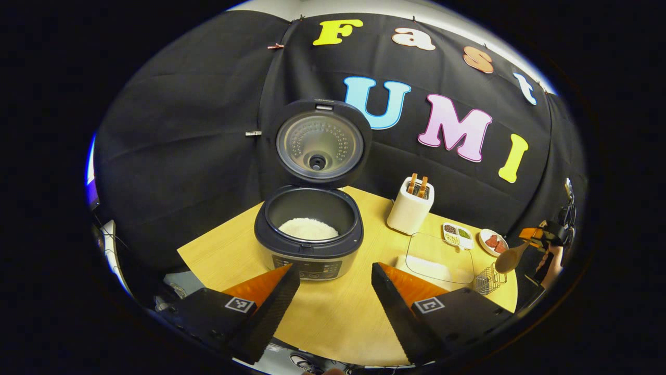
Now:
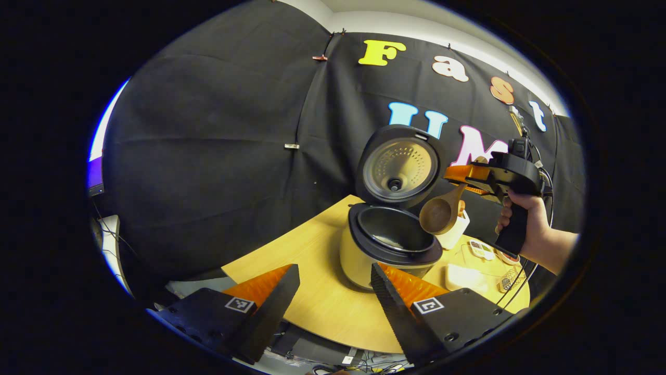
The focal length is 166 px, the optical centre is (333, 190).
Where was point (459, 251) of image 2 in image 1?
[427, 237]
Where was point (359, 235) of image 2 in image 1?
[261, 222]
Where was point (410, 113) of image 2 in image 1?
[367, 86]
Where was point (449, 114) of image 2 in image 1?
[412, 83]
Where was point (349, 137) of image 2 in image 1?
hidden
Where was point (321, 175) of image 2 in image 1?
hidden
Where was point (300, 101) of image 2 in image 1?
[257, 89]
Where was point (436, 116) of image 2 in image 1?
[397, 86]
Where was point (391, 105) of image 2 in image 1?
[347, 80]
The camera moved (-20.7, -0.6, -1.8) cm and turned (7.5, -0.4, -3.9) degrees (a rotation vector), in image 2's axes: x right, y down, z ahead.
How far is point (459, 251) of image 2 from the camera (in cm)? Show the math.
Match in image 1: (427, 237)
Lens distortion: too large to triangulate
Estimated depth ≈ 52.4 cm
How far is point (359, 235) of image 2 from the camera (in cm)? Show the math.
Match in image 1: (261, 222)
Lens distortion: too large to triangulate
Estimated depth ≈ 32.9 cm
